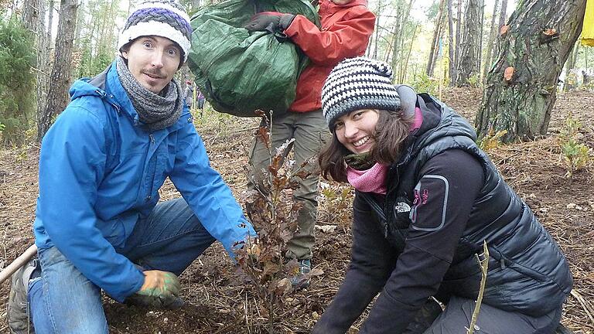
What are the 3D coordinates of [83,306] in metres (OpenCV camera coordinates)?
(-0.94, 0.62, 2.03)

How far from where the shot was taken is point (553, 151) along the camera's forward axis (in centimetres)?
458

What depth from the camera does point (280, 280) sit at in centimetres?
197

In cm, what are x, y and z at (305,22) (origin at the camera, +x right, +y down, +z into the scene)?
(5, -86, 272)

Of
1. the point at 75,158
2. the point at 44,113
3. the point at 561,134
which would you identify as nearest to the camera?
the point at 75,158

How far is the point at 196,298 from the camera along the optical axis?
271 centimetres

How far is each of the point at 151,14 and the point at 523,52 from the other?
13.0ft

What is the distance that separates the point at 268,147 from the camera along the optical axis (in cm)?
185

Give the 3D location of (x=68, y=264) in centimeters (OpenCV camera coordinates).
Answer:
(-106, 45, 214)

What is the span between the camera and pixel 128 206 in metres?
2.30

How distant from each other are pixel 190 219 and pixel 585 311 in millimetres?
2188

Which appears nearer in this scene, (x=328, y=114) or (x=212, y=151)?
(x=328, y=114)

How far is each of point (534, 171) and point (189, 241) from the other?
3256 mm

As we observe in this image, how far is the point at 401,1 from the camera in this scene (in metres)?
22.6

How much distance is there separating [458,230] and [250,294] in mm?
1485

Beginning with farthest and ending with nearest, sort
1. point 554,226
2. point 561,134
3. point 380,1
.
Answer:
point 380,1
point 561,134
point 554,226

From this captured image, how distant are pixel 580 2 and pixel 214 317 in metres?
4.43

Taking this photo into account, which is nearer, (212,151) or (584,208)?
(584,208)

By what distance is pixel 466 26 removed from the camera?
11094 millimetres

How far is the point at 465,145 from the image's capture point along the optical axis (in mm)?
1721

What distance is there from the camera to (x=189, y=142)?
2.54m

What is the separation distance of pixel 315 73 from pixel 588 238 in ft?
7.16

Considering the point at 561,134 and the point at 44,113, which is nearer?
the point at 561,134
